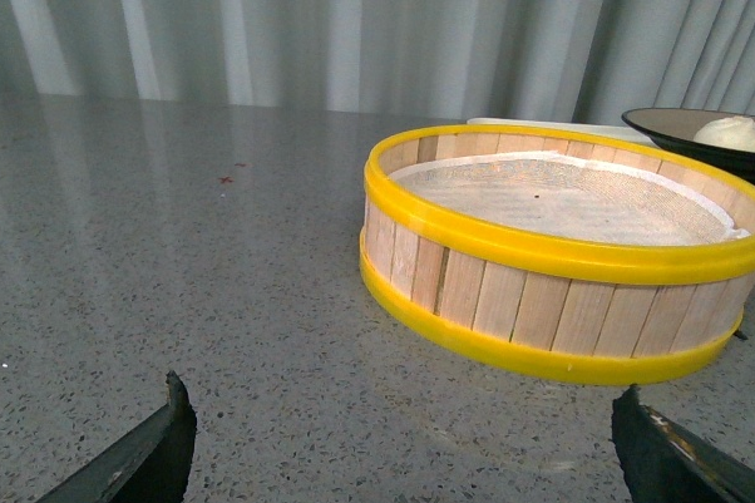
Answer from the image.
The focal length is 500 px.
the steamer basket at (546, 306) left or right of hand = right
TCP advance needed to reach the steamer basket = 10.7cm
